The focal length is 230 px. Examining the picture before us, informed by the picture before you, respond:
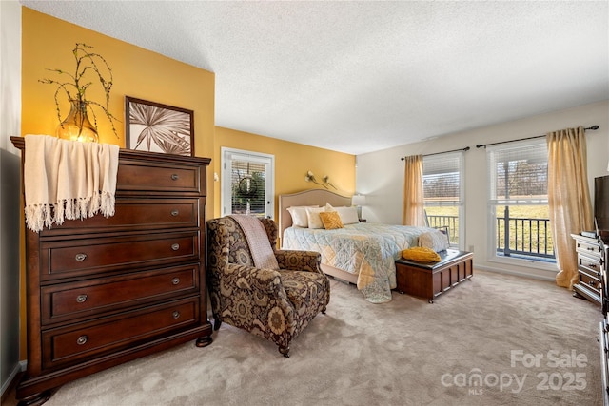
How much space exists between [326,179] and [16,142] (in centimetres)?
480

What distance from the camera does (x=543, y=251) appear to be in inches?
152

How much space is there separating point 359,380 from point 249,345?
882 millimetres

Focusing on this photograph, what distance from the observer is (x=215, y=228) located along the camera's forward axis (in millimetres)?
2037

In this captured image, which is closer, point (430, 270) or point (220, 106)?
point (430, 270)

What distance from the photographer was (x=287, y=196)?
4664 millimetres

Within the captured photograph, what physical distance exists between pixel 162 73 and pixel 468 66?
2.92 m

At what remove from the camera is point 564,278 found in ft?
10.3

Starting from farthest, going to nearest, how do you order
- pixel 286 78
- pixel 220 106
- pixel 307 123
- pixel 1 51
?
pixel 307 123, pixel 220 106, pixel 286 78, pixel 1 51

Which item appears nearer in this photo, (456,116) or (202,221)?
(202,221)

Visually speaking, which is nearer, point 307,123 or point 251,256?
point 251,256

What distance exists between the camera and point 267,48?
1.98 metres

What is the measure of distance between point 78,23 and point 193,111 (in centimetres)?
94

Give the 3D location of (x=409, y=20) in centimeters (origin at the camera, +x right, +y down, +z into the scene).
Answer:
(77, -133, 167)

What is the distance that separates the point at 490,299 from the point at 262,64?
3670 mm

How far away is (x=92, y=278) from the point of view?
55.6 inches

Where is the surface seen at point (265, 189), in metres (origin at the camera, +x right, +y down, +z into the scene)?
(-0.78, -0.26, 4.54)

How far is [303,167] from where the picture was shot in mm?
5129

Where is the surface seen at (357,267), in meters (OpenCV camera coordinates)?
(0.69, 0.84, 2.98)

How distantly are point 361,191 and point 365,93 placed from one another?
355 centimetres

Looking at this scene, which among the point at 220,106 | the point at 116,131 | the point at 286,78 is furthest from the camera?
the point at 220,106

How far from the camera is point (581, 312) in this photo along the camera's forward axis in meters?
2.38

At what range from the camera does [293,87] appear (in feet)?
8.79
